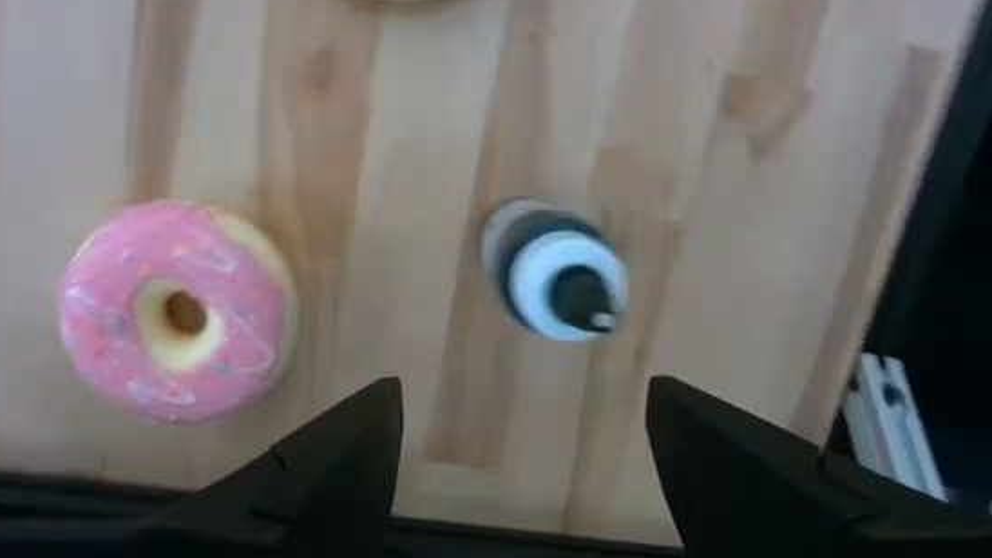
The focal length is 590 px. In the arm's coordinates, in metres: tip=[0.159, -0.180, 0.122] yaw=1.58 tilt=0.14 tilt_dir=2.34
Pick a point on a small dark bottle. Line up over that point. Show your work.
Small dark bottle: pixel (558, 285)
Where the gripper would land: (467, 261)
Gap right in the image ≈ 0.014 m
Gap up in the image ≈ 0.013 m, ignoring height (the point only appears below the landing spot because of the viewpoint)
Image right, in the arm's axes = (cos(yaw), sin(yaw)) = (cos(1.58), sin(1.58)) = (-0.009, 1.000)
Image up, in the arm's axes = (-sin(yaw), cos(yaw)) = (-1.000, -0.009)
Move = gap right × image right + gap up × image up = 0.014 × (-0.009, 1.000) + 0.013 × (-1.000, -0.009) = (-0.013, 0.014) m
Target = tip + move = (0.159, -0.180) + (-0.013, 0.014) = (0.146, -0.166) m
Distance to move = √((-0.013)² + 0.014²) = 0.019 m
Lined up already (within 0.02 m)? 0.019 < 0.02, so yes
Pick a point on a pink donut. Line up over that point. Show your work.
Pink donut: pixel (178, 308)
Where the gripper would land: (467, 261)
Gap right in the image ≈ -0.109 m
Gap up in the image ≈ -0.012 m
Image right, in the arm's axes = (cos(yaw), sin(yaw)) = (cos(1.58), sin(1.58)) = (-0.009, 1.000)
Image up, in the arm's axes = (-sin(yaw), cos(yaw)) = (-1.000, -0.009)
Move = gap right × image right + gap up × image up = -0.109 × (-0.009, 1.000) + (-0.012) × (-1.000, -0.009) = (0.013, -0.109) m
Target = tip + move = (0.159, -0.180) + (0.013, -0.109) = (0.172, -0.289) m
Distance to move = √(0.013² + (-0.109)²) = 0.110 m
Lined up already (within 0.02 m)? 0.110 ≥ 0.02, so no
